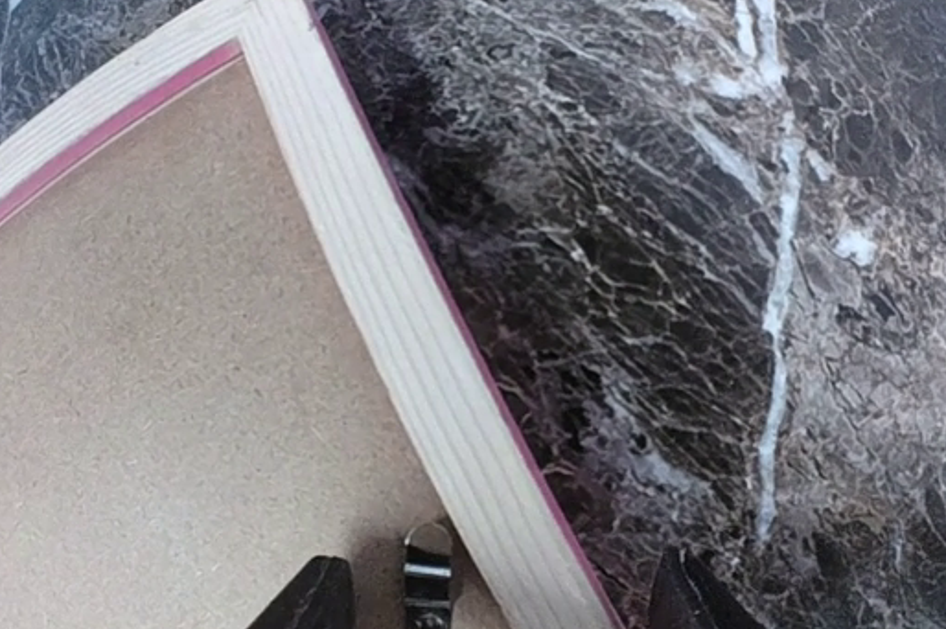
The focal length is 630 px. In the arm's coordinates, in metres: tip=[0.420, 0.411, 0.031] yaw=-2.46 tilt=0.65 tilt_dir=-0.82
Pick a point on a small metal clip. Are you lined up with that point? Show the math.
Small metal clip: pixel (429, 598)
Going straight down, the gripper lands at: (504, 579)
Gap right in the image ~ -0.014 m
Gap up in the image ~ -0.006 m
Image right, in the arm's axes = (cos(yaw), sin(yaw)) = (cos(-2.46), sin(-2.46)) = (-0.777, -0.630)
Image up, in the arm's axes = (-sin(yaw), cos(yaw)) = (0.630, -0.777)
Move = gap right * image right + gap up * image up = -0.014 * (-0.777, -0.630) + (-0.006) * (0.630, -0.777) = (0.007, 0.013) m
Goal = tip + move = (0.420, 0.411) + (0.007, 0.013) = (0.427, 0.424) m
Length of the move = sqrt(0.007**2 + 0.013**2) = 0.015 m
Lined up (within 0.02 m)? 0.015 < 0.02, so yes
